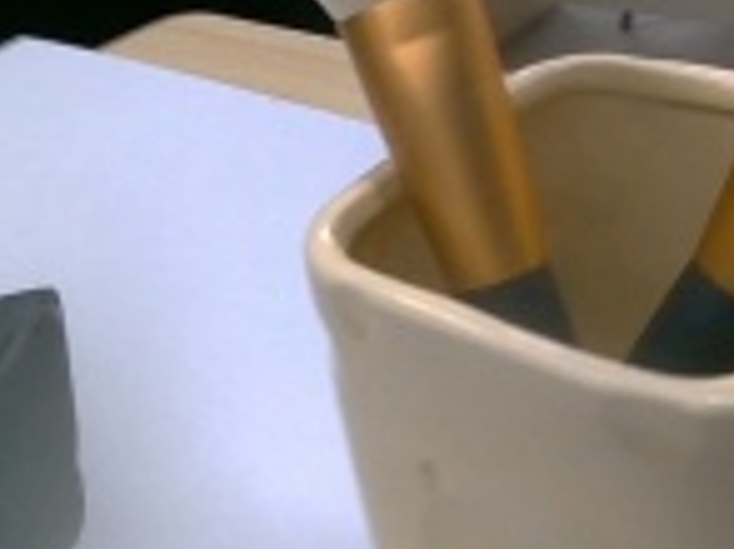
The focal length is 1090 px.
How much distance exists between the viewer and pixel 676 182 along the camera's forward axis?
0.644ft

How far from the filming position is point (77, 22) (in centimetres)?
147.6

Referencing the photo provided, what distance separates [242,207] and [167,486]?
5.47 inches

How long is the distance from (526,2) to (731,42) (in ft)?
1.374

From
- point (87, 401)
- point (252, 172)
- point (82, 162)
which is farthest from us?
point (82, 162)

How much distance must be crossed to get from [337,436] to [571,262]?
0.099 m

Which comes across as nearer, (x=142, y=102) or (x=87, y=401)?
(x=87, y=401)

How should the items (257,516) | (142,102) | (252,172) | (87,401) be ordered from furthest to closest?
(142,102) > (252,172) > (87,401) > (257,516)

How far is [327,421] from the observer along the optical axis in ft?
0.961

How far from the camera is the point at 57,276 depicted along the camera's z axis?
380mm

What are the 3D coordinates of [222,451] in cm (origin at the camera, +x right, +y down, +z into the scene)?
(-3.7, 4.6, 29.1)

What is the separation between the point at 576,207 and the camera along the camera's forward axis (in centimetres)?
20.7

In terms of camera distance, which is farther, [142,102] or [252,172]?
[142,102]

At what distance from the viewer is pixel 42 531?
0.087 m

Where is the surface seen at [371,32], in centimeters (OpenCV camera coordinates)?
(0.1, -3.7, 16.5)

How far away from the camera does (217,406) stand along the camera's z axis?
12.09 inches

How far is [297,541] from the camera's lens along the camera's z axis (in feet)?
0.855

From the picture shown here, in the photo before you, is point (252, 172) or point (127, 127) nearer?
point (252, 172)

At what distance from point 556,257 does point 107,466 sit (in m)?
0.144

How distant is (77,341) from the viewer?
1.135 feet

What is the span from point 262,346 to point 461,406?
0.613 feet

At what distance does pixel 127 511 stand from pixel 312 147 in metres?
0.187

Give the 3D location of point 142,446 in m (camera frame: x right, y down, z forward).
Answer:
(-0.059, 0.046, 0.300)
